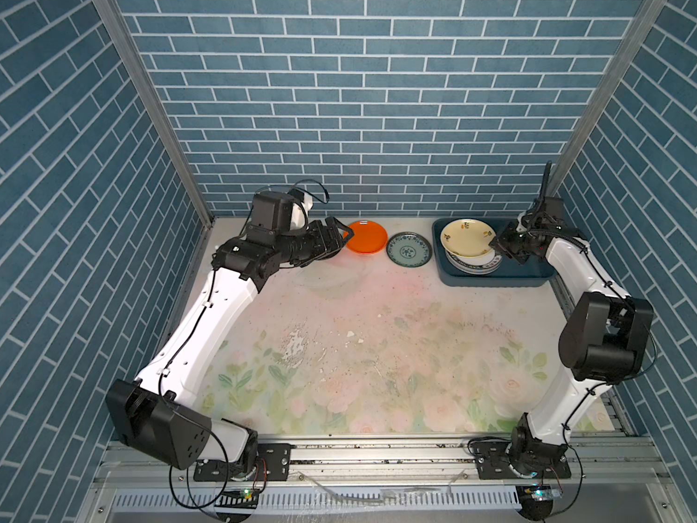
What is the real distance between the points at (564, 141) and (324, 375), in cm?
98.7
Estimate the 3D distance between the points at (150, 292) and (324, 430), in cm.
59.6
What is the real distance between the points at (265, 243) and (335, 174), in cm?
63.2
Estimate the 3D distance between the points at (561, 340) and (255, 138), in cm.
94.2
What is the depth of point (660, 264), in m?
0.754
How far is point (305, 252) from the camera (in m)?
0.648
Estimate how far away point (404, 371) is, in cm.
88.8
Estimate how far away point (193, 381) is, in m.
0.432
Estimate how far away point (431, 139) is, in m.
1.041
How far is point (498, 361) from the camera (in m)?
0.912
